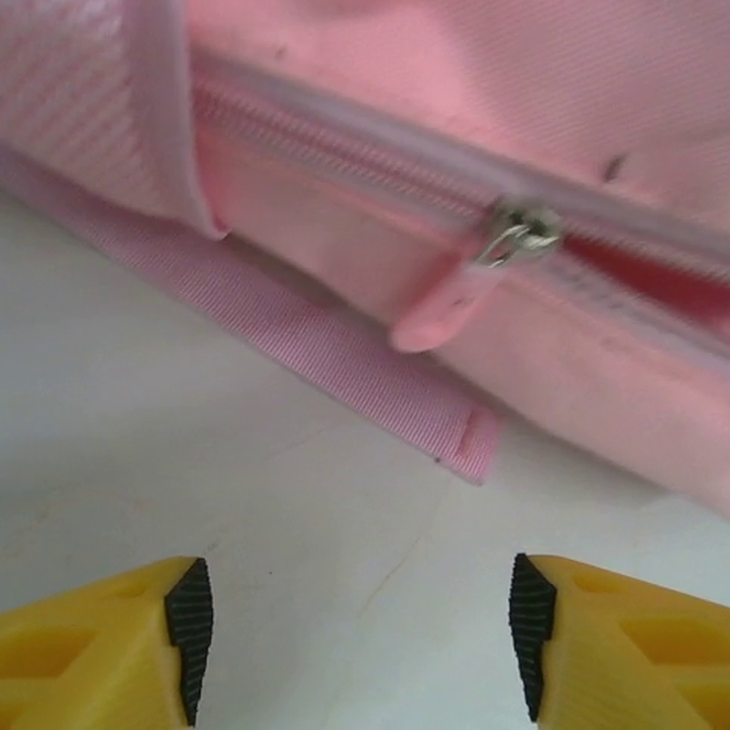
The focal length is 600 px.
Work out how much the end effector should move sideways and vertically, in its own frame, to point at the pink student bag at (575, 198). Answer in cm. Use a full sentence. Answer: It's 3.7 centimetres to the right and 5.3 centimetres up in the gripper's frame.
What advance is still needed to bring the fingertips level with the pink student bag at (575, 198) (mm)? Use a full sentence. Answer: Measured along the approach axis, the fingertips are short of the pink student bag at (575, 198) by 37 millimetres.
